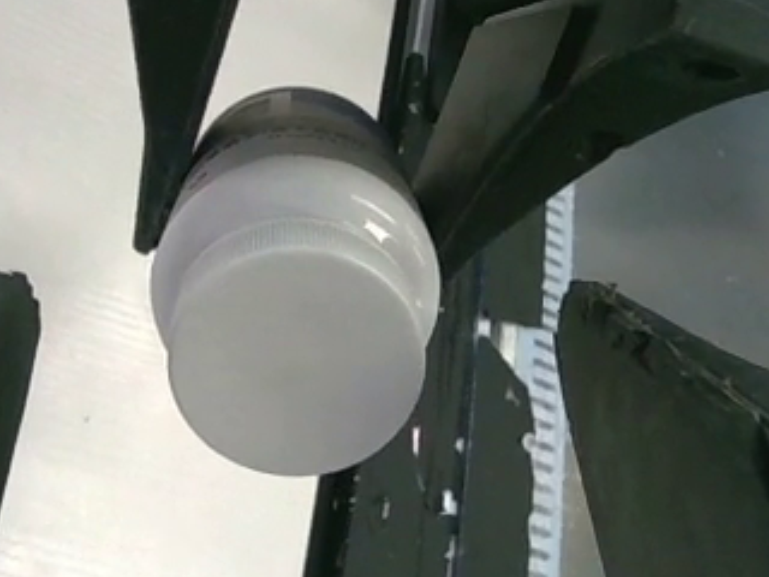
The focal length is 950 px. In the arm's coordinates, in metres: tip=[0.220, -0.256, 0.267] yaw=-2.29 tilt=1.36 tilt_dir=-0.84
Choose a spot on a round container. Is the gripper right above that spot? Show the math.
Round container: pixel (294, 268)
Where the gripper would land: (293, 293)
Gap right in the image ≈ -0.007 m
Gap up in the image ≈ -0.001 m
Image right, in the arm's axes = (cos(yaw), sin(yaw)) = (cos(-2.29), sin(-2.29)) = (-0.659, -0.752)
Image up, in the arm's axes = (-sin(yaw), cos(yaw)) = (0.752, -0.659)
Move = gap right × image right + gap up × image up = -0.007 × (-0.659, -0.752) + (-0.001) × (0.752, -0.659) = (0.004, 0.006) m
New position = tip + move = (0.220, -0.256) + (0.004, 0.006) = (0.224, -0.250) m
Length of the move = √(0.004² + 0.006²) = 0.007 m
Lined up (within 0.02 m)? 0.007 < 0.02, so yes
